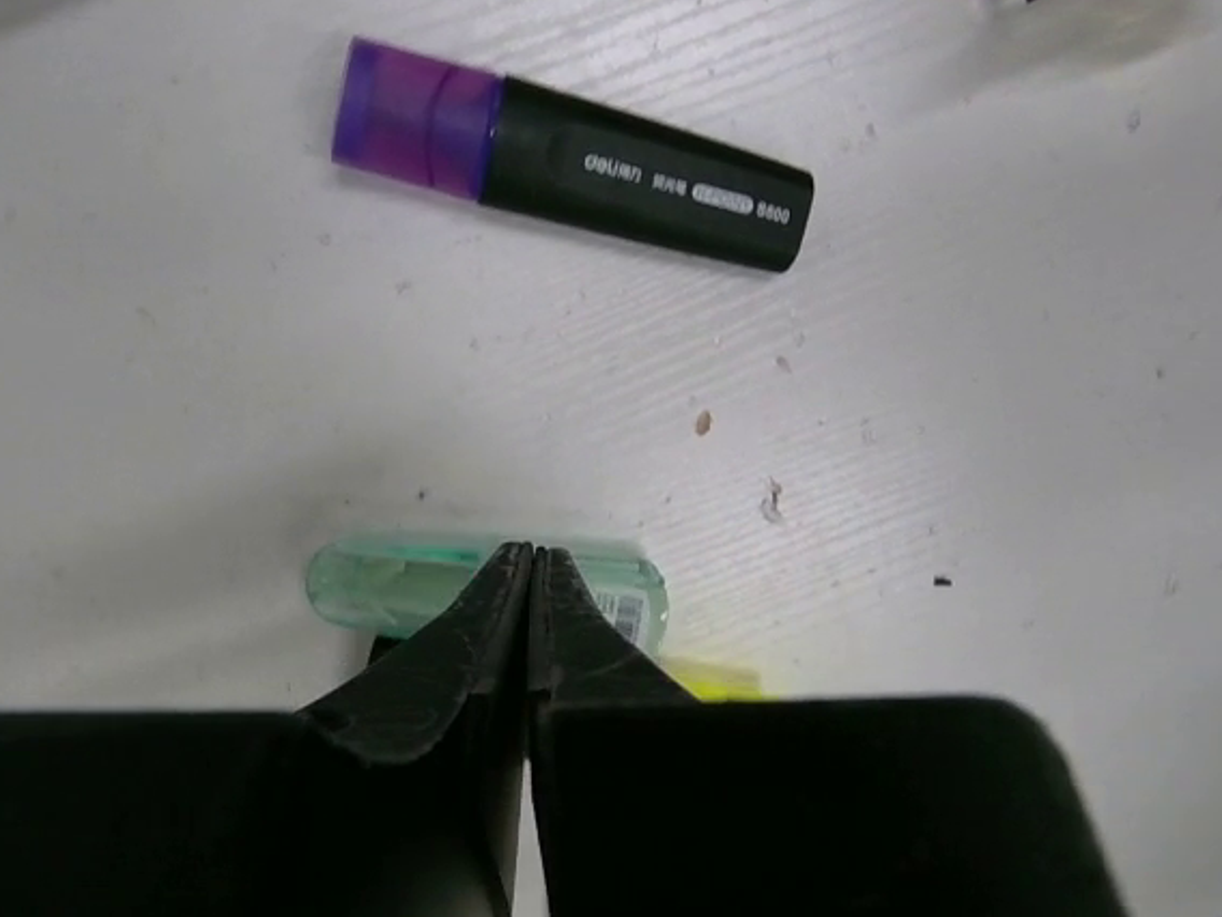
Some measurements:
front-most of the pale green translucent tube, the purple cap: The purple cap.
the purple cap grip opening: 3.0 centimeters.
